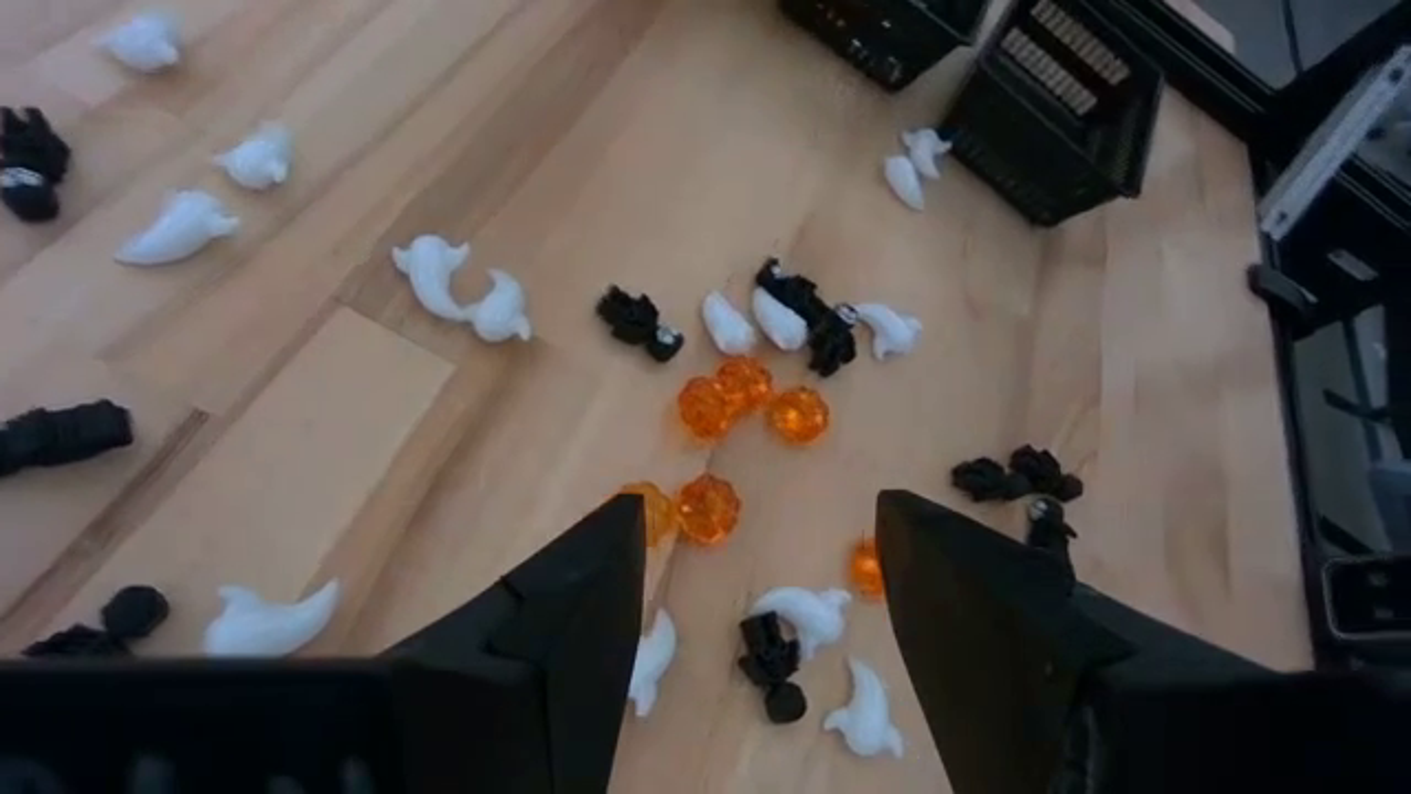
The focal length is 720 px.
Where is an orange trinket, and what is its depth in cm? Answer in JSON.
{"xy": [708, 503], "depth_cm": 24.9}
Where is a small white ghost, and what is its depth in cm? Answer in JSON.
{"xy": [192, 221], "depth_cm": 21.5}
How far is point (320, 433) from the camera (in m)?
0.21
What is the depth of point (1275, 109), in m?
0.57
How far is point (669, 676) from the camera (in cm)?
22.7
